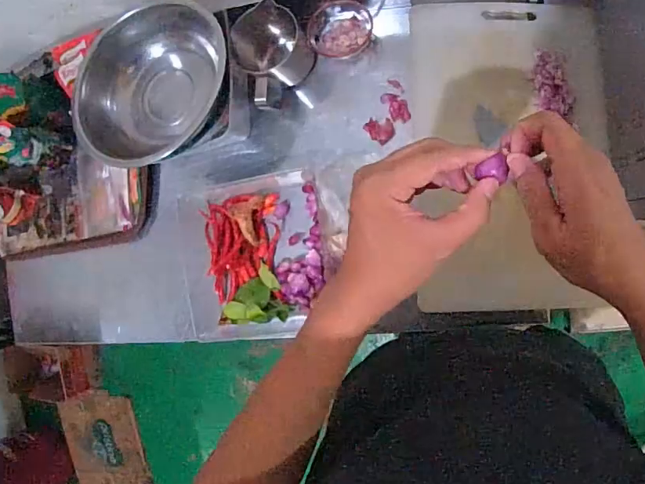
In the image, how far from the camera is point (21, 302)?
81.3 cm

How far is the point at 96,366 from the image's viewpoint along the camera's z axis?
5.297 ft

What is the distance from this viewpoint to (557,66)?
22.56 inches

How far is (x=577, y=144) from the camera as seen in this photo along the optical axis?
0.890 feet

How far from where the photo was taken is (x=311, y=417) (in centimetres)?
37.1

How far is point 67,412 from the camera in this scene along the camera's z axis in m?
1.623

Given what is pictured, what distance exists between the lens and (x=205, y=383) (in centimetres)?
157.0

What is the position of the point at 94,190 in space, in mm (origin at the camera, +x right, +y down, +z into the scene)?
(-392, -95, 757)

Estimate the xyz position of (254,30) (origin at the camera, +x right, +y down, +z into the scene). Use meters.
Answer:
(-0.110, -0.305, 0.651)

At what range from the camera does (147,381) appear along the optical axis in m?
1.598

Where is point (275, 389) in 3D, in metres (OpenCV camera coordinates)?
(-0.040, 0.114, 0.369)

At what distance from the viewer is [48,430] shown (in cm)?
163.8
